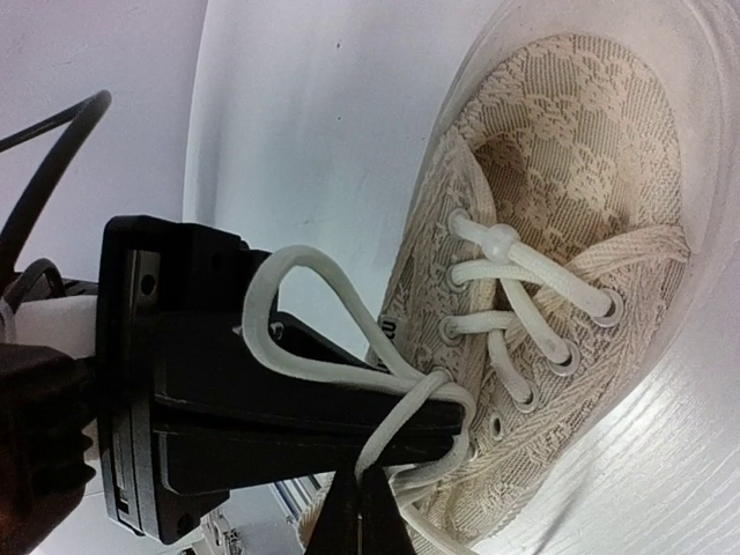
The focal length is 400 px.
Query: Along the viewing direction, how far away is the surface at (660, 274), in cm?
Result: 6.6 centimeters, roughly.
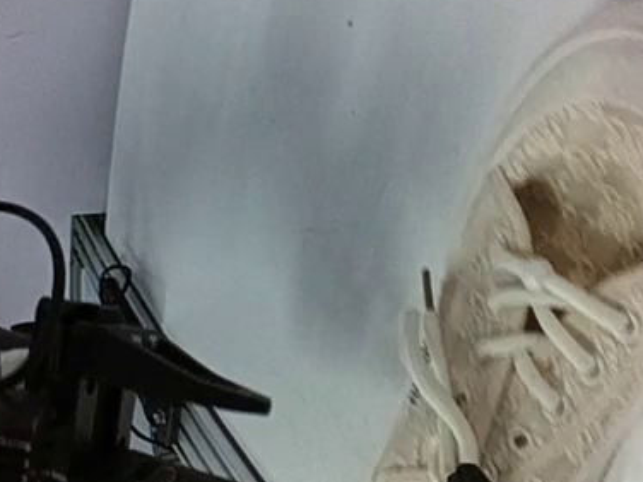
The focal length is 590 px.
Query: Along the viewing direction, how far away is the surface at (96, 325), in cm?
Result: 23.9 centimeters, roughly.
